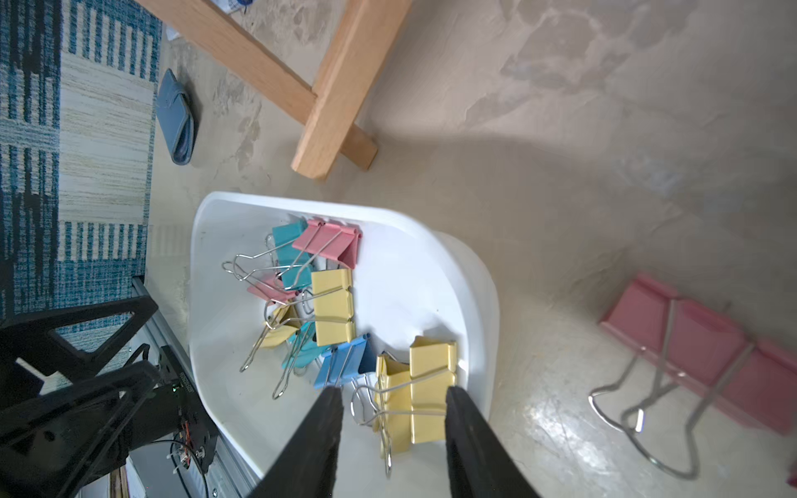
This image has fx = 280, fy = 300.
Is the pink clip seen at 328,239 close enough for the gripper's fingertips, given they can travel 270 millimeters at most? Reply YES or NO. YES
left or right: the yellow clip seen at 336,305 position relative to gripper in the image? left
